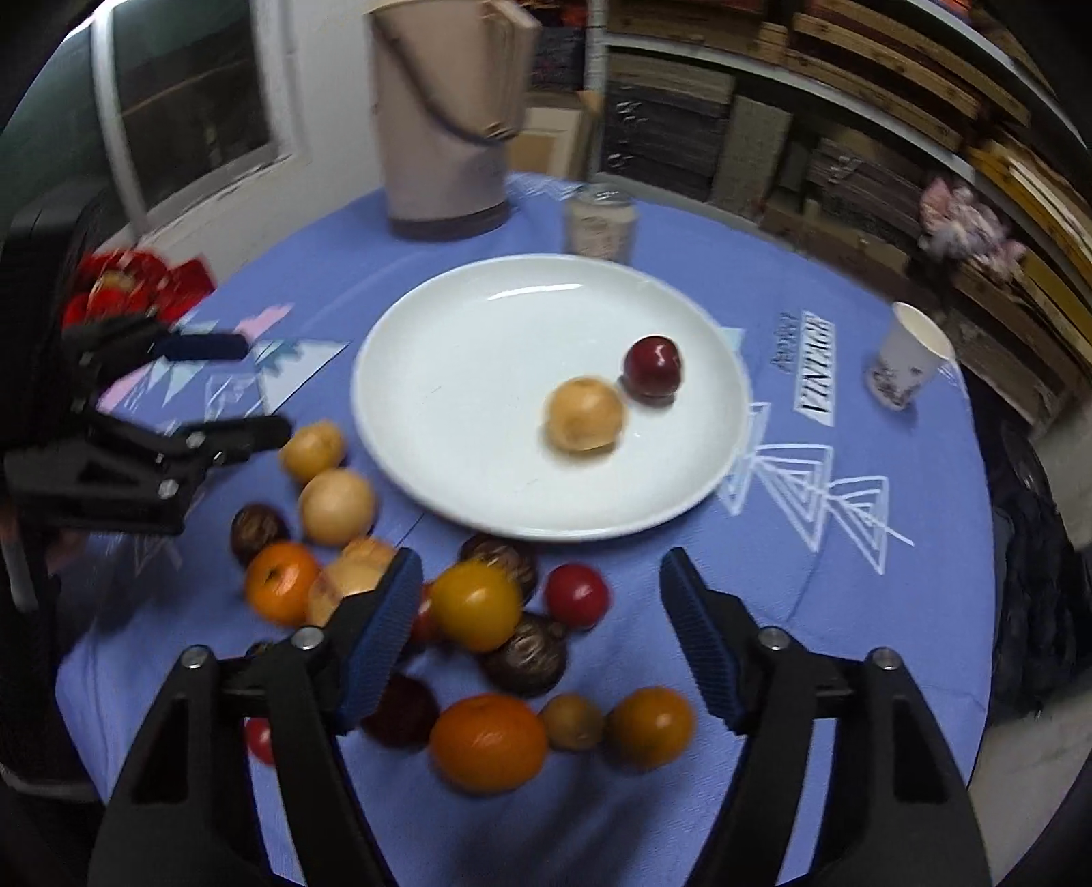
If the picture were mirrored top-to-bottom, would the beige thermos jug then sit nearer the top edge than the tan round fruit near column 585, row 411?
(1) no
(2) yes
1
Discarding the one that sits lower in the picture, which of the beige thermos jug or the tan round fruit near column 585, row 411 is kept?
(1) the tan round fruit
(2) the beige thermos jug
2
